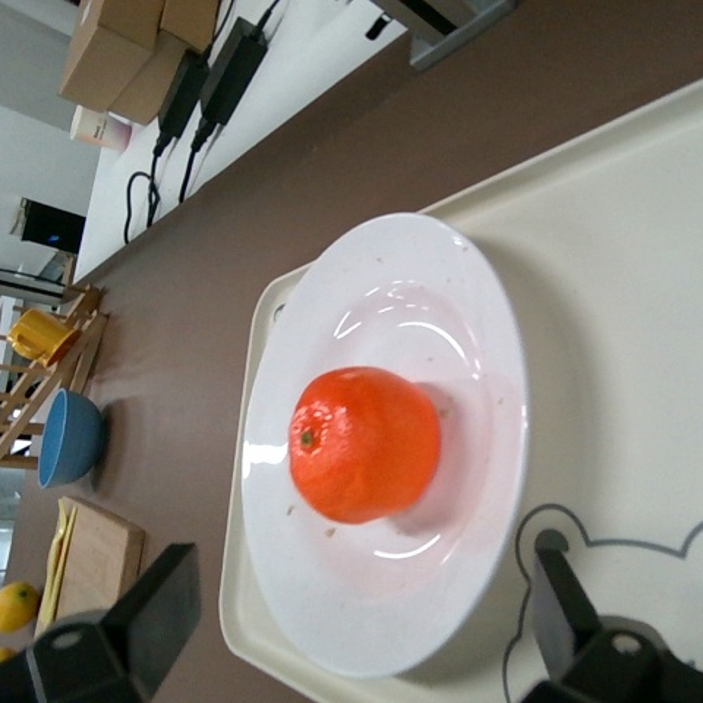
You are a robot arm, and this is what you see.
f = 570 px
vertical aim offset for the plate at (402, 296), gripper frame = 2.9 inches up
gap fingertips the orange at (363, 440) = 3.2 inches
the plate left-right offset relative to the gripper = 0.4 inches to the right
the plate forward offset from the jaw tips along the approach axis = 6.0 inches
